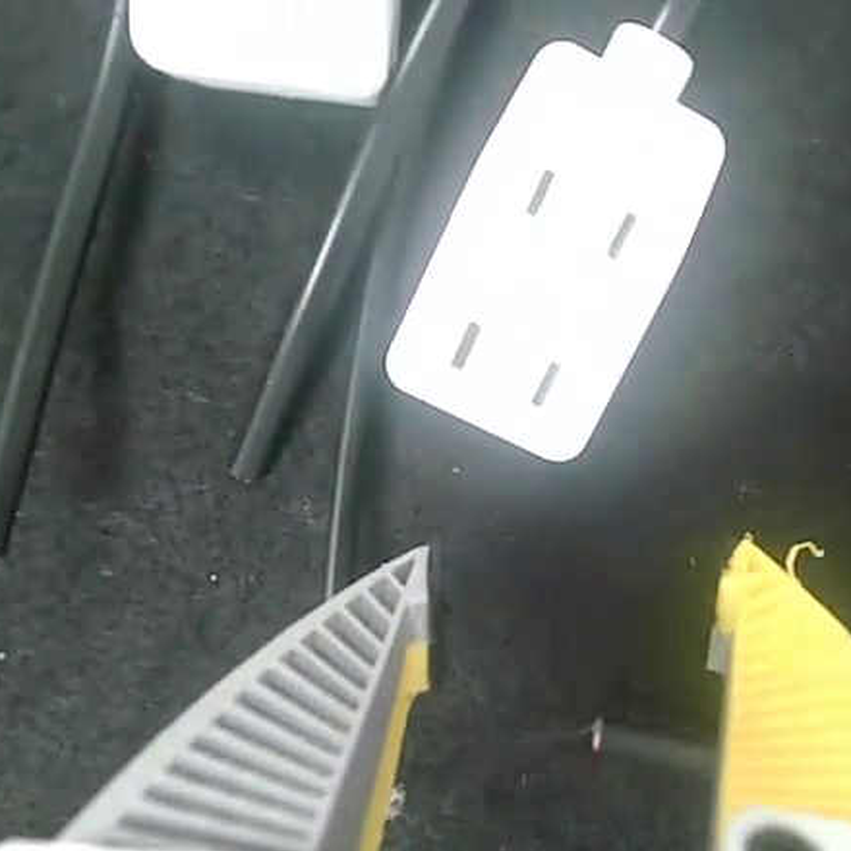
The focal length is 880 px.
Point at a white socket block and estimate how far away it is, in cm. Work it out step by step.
Location: (557, 254)
Opposite edges: (472, 425), (665, 39)
Apparent size = sqrt((665 - 472)^2 + (425 - 39)^2) = 432 px
Physical size: about 5.5 cm
Distance = focal length * physical size / apparent size = 880 * 5.5 / 432 = 11.2 cm
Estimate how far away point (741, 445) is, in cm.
14.3
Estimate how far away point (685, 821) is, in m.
0.159
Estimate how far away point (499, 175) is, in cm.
10.9
